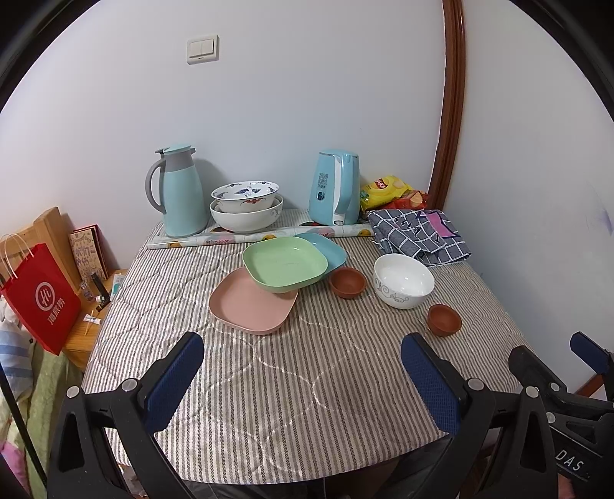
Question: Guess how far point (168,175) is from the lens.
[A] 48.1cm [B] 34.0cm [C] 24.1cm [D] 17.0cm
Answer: [A] 48.1cm

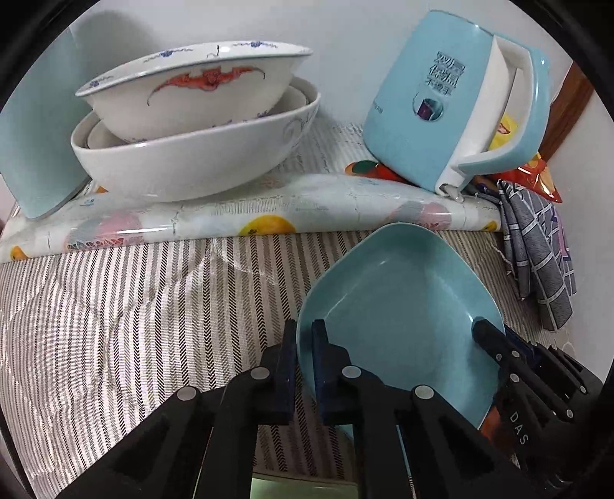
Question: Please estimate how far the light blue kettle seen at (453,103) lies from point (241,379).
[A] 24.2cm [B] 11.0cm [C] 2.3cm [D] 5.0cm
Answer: [A] 24.2cm

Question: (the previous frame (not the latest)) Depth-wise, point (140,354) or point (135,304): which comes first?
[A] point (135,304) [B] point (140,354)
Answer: [B] point (140,354)

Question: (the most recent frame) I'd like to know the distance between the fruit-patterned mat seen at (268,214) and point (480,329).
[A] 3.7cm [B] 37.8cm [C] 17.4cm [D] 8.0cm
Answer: [C] 17.4cm

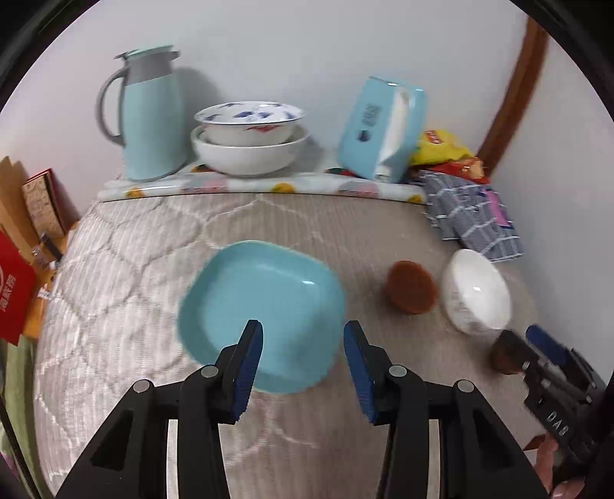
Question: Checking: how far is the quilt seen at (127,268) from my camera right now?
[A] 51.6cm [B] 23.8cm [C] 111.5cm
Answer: [B] 23.8cm

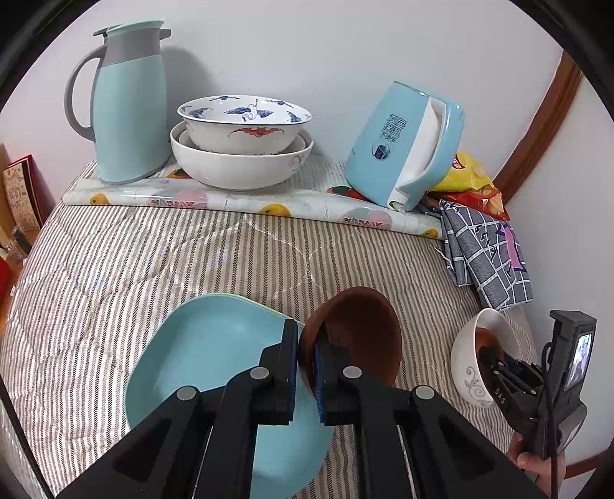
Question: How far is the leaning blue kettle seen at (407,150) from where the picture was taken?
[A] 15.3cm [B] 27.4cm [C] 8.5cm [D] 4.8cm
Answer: [B] 27.4cm

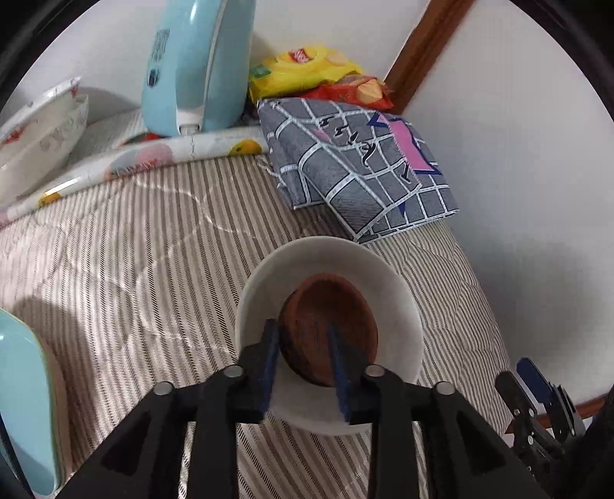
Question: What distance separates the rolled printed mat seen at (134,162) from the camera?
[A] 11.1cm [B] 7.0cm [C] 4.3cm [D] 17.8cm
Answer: [D] 17.8cm

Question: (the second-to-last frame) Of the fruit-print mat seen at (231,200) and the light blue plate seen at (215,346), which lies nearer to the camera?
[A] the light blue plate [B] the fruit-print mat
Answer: [A] the light blue plate

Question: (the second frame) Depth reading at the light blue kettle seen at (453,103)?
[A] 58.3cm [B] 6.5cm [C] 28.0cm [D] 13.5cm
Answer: [D] 13.5cm

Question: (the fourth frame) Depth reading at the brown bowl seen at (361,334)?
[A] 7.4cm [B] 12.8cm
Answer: [B] 12.8cm

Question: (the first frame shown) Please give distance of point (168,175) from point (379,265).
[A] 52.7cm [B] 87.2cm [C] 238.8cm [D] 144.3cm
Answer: [A] 52.7cm

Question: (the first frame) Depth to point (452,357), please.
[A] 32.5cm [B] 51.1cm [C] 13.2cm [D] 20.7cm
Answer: [A] 32.5cm

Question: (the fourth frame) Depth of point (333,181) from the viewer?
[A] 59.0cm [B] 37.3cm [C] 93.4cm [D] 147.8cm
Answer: [B] 37.3cm

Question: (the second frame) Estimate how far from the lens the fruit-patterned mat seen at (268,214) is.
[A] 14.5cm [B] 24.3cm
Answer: [A] 14.5cm

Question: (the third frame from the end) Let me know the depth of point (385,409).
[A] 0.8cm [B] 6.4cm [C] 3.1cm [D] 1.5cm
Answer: [B] 6.4cm

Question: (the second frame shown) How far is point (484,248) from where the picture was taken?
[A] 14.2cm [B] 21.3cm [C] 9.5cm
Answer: [B] 21.3cm

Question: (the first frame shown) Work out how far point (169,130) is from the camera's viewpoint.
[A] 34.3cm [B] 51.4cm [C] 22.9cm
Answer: [B] 51.4cm

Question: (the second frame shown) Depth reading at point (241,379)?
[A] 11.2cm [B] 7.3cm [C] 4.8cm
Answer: [B] 7.3cm

